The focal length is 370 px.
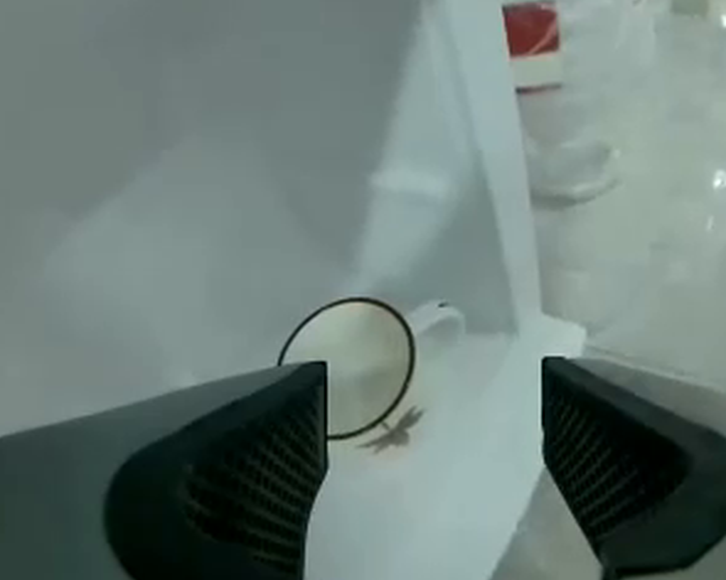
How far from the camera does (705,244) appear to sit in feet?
0.972

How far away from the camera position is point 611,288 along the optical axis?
0.327 meters

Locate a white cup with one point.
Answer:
(353,367)

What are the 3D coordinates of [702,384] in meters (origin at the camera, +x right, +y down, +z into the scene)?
(0.275, 0.101, 0.240)

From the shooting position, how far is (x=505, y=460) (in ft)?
0.842

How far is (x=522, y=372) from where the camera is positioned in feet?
0.907

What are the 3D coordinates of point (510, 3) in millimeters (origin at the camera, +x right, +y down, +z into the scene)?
(137, -275, 266)

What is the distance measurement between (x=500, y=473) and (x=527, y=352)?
9.3 centimetres

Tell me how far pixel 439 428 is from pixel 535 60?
0.364 m

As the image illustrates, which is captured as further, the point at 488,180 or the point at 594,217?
the point at 594,217

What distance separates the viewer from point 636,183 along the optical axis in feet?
1.249

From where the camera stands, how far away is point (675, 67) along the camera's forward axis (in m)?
0.483

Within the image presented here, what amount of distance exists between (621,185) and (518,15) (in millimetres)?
263

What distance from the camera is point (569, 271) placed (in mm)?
358

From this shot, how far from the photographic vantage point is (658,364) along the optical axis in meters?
0.268

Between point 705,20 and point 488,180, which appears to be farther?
point 705,20

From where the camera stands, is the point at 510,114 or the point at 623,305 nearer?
the point at 510,114

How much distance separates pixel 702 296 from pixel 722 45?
2.473 ft

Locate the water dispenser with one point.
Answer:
(18,52)
